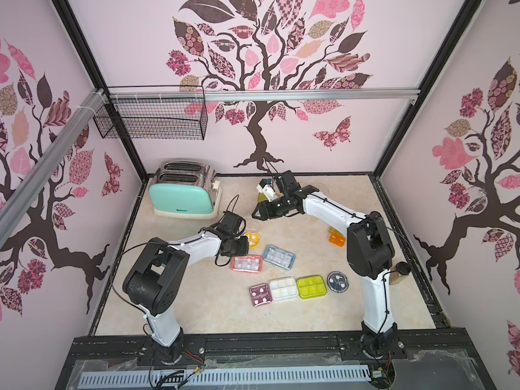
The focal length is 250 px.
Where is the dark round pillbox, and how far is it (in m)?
(337, 281), 0.882 m
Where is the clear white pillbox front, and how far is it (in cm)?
(285, 289), 86.9 cm
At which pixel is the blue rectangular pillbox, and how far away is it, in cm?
(276, 256), 93.9 cm
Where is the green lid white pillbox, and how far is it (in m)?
(313, 287), 0.864 m
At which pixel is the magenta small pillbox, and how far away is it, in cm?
(260, 295), 84.0 cm
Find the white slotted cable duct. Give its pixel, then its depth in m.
(146, 377), 0.707 m
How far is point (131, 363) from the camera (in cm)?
72.6
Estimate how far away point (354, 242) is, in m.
0.550
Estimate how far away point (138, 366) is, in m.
0.726
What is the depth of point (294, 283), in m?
0.873
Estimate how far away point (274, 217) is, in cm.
85.8
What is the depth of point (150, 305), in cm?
46.9
